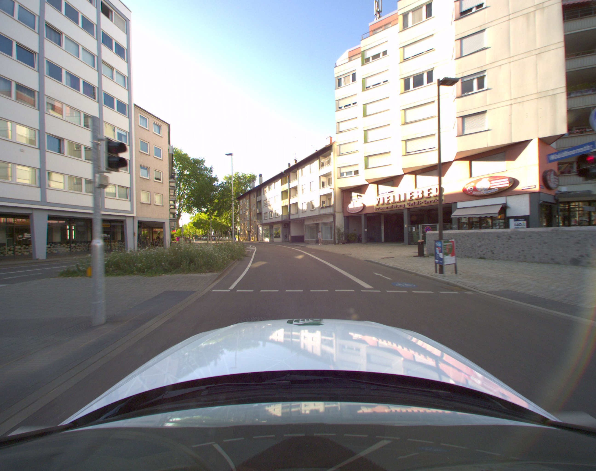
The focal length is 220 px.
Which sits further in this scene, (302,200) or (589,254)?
(302,200)

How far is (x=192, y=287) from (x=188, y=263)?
2063mm

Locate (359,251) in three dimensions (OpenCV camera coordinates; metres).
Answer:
(4.80, 1.46, 18.78)

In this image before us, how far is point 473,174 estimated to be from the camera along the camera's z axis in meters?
17.0

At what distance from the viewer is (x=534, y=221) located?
1422 centimetres

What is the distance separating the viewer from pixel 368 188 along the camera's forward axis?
25805 mm

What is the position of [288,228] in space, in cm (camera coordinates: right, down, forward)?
(-257, -101, 4302)

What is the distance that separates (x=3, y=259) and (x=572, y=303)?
30738 mm

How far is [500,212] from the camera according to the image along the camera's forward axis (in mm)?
18383

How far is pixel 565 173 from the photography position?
16489mm

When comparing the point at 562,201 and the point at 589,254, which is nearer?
the point at 589,254

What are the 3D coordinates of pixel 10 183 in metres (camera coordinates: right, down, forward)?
(-19.56, -3.33, 14.97)

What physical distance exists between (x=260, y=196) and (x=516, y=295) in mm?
49551

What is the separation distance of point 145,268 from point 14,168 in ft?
52.1

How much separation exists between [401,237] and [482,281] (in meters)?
23.9

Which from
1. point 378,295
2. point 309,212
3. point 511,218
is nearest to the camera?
point 378,295

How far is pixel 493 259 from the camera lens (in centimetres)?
1036

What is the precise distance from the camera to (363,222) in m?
26.7

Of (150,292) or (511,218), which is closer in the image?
(150,292)

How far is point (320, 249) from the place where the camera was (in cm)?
2329

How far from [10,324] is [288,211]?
1519 inches

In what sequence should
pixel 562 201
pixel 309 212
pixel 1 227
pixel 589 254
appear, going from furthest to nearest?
pixel 309 212 → pixel 1 227 → pixel 562 201 → pixel 589 254

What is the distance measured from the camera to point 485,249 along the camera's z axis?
34.8 feet
